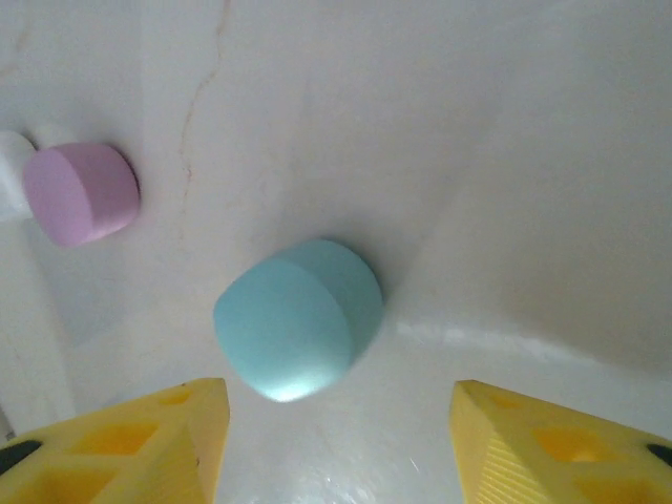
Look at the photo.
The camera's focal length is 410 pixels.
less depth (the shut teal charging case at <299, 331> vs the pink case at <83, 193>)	shut teal charging case
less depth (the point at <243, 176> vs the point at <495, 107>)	point at <495, 107>
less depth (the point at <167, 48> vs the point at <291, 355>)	point at <291, 355>
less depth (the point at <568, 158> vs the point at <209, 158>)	point at <568, 158>
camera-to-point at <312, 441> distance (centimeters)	17.0
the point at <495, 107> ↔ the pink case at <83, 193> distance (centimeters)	14.6
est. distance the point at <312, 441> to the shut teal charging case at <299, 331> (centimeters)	9.3
